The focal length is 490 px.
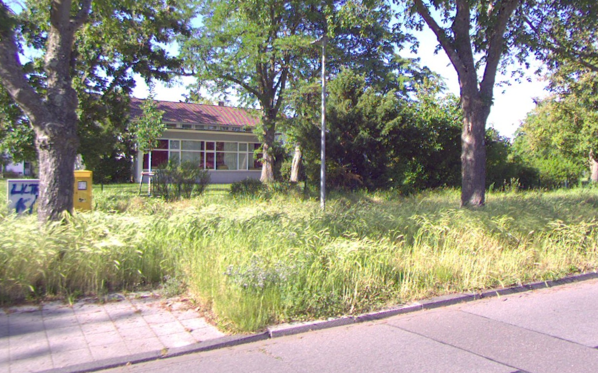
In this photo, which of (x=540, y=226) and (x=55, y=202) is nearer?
(x=55, y=202)

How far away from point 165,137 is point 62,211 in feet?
110

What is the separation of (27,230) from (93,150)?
31.2 feet

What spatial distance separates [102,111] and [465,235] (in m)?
13.3

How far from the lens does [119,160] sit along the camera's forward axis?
1434 inches

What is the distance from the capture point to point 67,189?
6621 millimetres

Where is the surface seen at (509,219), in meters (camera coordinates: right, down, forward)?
(3.58, 0.52, 8.45)

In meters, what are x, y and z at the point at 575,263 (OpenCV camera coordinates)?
(4.25, 1.14, 7.70)

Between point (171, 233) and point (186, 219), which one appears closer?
point (171, 233)

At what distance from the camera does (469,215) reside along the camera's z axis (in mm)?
8403

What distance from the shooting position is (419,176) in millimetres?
22642

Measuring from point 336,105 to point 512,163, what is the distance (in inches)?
468

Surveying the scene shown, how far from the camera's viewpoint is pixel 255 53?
29.6 metres

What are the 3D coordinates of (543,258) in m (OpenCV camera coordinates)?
(3.79, 1.06, 7.78)

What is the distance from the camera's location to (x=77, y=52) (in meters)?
13.6

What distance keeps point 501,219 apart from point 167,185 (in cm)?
1119

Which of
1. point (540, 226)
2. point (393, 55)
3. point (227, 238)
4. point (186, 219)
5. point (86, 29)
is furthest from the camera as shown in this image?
point (393, 55)

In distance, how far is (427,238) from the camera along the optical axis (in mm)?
8064

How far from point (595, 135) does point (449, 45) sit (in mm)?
22971

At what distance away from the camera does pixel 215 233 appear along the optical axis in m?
7.11

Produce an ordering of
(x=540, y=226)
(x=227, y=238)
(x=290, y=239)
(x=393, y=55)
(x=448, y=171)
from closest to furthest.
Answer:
(x=290, y=239), (x=227, y=238), (x=540, y=226), (x=448, y=171), (x=393, y=55)

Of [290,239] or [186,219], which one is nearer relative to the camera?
[290,239]

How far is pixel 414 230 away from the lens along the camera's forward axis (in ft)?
25.4
